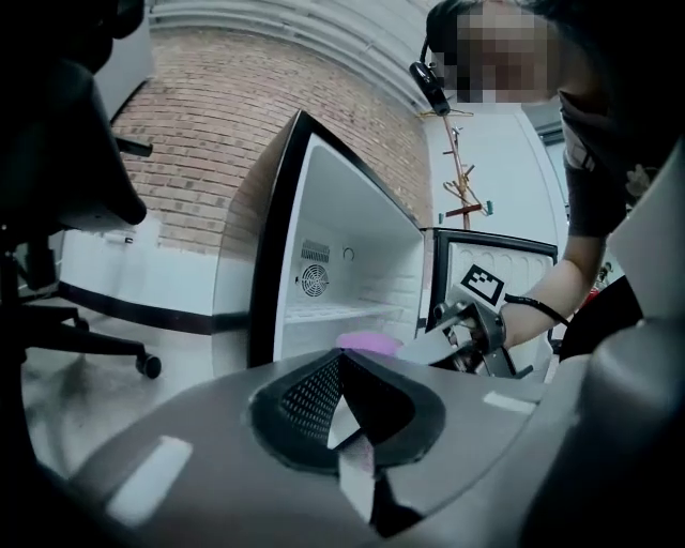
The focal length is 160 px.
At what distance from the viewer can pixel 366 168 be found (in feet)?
0.656

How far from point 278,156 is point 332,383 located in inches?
7.23

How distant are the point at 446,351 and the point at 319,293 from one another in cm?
31.6

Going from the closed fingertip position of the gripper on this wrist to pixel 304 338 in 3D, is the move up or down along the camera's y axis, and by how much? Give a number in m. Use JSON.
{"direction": "down", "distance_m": 0.115}

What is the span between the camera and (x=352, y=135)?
37.99 inches

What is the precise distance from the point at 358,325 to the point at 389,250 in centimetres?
24.9

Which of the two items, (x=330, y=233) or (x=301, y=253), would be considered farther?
(x=330, y=233)

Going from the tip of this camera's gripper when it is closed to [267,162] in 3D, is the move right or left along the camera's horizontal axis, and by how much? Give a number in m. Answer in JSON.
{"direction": "left", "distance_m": 0.090}

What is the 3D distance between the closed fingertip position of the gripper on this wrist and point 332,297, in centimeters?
34.2

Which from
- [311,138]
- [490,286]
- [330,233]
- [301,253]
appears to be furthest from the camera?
[330,233]

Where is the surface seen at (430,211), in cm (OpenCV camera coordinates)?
(88.0, -60.9, 141.8)

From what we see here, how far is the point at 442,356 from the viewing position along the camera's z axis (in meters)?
0.145

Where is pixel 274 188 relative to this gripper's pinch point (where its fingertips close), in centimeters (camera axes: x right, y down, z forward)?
(-6.1, -12.1, 0.5)

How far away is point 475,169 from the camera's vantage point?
106.6 cm

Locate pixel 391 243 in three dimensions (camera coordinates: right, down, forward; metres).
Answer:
(0.143, -0.085, 0.447)

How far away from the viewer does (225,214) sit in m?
0.629

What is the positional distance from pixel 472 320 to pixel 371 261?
0.350 meters

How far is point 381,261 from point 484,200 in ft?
4.438

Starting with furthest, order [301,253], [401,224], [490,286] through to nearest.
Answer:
1. [301,253]
2. [401,224]
3. [490,286]

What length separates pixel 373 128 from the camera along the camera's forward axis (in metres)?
1.059

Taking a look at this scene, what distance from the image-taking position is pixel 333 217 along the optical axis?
0.347 m

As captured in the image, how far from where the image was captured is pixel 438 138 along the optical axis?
4.494ft

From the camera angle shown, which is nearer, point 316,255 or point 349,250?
point 316,255

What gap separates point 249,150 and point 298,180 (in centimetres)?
88.3

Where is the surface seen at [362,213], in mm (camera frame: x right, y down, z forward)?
(42, -119, 311)

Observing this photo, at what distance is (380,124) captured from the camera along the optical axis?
1105mm

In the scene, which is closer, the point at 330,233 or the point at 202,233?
the point at 330,233
